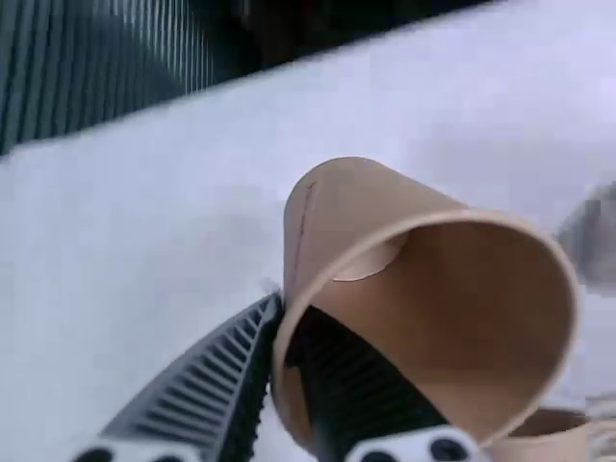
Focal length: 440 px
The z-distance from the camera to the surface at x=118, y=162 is 442 mm.
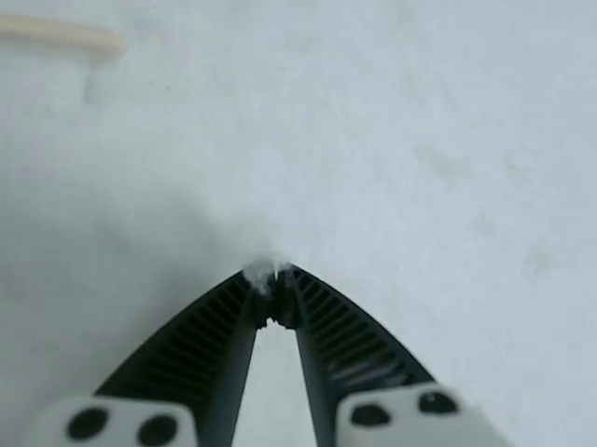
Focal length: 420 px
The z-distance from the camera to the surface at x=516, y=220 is 197 mm.
